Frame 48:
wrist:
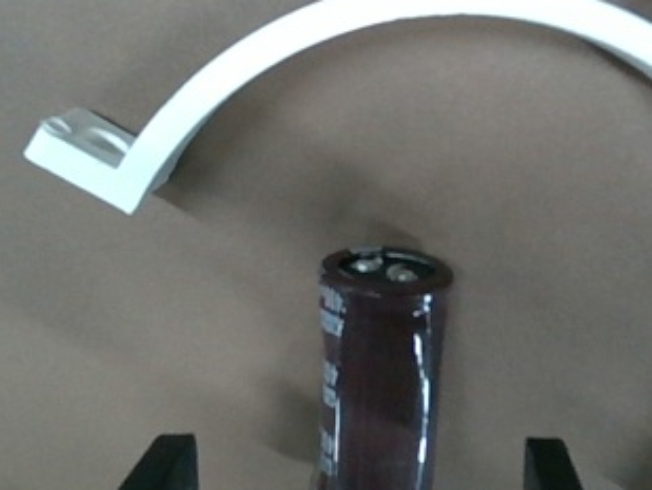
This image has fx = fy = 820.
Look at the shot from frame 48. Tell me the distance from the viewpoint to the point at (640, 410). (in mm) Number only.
196
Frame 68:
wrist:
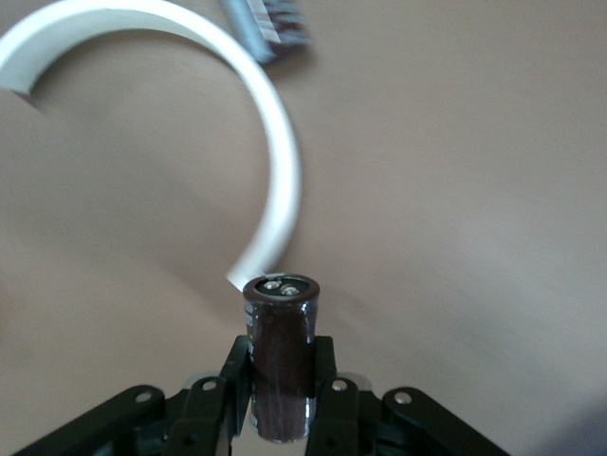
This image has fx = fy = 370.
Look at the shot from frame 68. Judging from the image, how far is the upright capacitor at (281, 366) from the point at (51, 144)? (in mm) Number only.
175
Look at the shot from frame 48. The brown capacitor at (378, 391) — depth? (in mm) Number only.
170
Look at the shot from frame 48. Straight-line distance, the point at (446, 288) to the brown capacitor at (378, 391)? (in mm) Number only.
26
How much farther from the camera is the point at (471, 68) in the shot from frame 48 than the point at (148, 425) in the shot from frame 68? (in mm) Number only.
73
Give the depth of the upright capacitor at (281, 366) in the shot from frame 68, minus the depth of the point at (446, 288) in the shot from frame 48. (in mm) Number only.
-40
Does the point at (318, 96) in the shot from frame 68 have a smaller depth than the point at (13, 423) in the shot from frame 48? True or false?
true
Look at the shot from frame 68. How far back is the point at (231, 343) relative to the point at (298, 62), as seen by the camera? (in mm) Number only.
31
